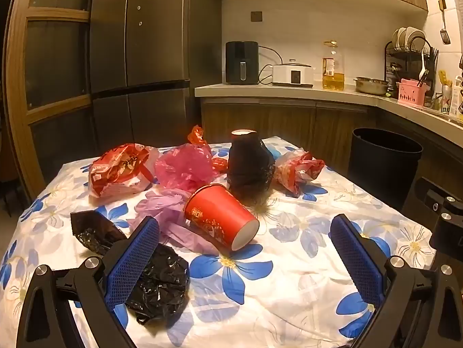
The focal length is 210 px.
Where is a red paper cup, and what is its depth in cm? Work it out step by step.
Pixel: (212, 207)
Endpoints: (194, 193), (252, 238)
Size in the image = sqrt((252 - 194)^2 + (238 - 193)^2) = 73 px
Real size: about 9.8 cm
Distance = focal length * real size / size in the image = 210 * 9.8 / 73 = 28.2 cm
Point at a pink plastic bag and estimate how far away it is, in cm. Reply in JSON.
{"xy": [185, 167], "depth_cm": 35.4}
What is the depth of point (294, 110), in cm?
103.1
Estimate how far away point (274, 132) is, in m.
1.09
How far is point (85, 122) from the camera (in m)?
1.11
